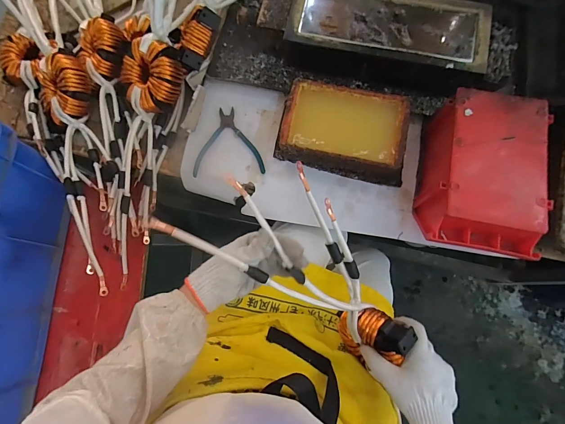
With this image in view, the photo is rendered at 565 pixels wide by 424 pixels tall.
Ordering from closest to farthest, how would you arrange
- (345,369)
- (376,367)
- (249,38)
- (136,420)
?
(136,420), (376,367), (345,369), (249,38)

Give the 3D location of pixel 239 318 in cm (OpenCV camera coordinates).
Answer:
(-6.9, 16.9, 50.9)

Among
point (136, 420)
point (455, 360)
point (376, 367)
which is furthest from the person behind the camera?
point (455, 360)

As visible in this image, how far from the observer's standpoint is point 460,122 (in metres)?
0.477

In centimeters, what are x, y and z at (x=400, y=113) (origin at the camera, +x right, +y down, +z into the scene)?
(19.8, -16.6, 54.0)

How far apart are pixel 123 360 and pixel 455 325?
1297 millimetres

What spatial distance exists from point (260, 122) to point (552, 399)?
1.491 meters

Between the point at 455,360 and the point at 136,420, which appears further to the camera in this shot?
the point at 455,360

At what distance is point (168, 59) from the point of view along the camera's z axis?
1.747 ft

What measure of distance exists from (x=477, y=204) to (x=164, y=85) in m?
0.520

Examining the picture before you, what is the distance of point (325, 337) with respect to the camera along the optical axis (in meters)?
0.532

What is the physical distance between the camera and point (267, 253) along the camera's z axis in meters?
0.401

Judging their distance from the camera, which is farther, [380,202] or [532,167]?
[380,202]

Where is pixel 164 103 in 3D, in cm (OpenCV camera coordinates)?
(-20.6, -19.0, 56.0)

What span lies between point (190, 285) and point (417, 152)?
17.74 inches

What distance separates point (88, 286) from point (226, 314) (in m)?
0.297

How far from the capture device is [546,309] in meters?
1.272

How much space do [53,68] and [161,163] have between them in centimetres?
23.4

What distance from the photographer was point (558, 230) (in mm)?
490

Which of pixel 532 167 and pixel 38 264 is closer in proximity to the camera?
pixel 532 167

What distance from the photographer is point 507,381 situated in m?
1.199

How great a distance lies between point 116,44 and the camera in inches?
23.41

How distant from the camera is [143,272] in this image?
0.621 metres
